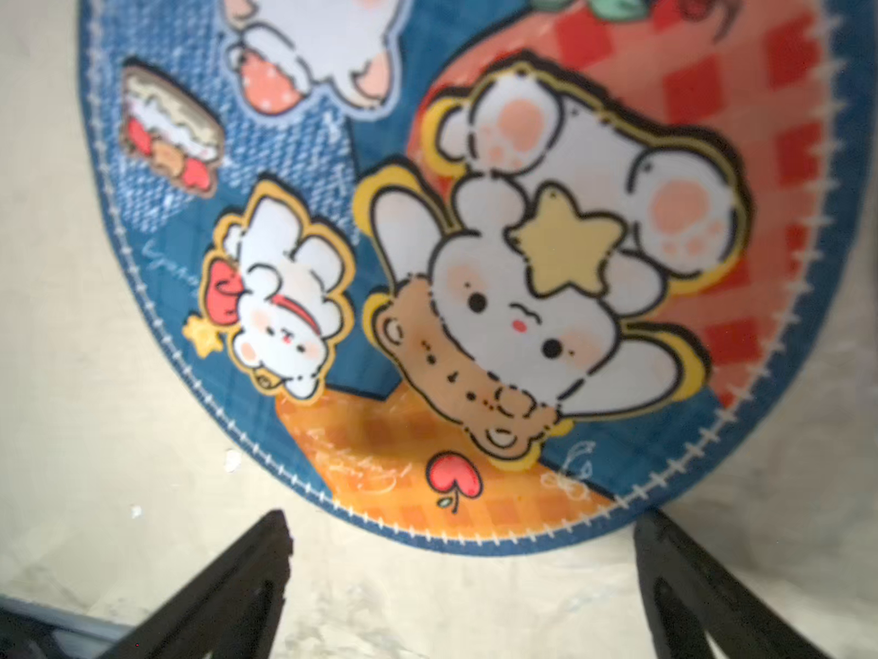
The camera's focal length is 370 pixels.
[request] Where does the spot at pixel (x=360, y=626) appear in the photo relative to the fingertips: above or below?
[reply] below
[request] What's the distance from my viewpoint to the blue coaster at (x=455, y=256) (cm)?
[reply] 8.4 centimeters
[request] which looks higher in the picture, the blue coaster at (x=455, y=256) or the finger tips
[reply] the blue coaster at (x=455, y=256)
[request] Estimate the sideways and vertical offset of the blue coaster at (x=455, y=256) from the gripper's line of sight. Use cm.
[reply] 0.2 centimeters to the left, 6.4 centimeters up
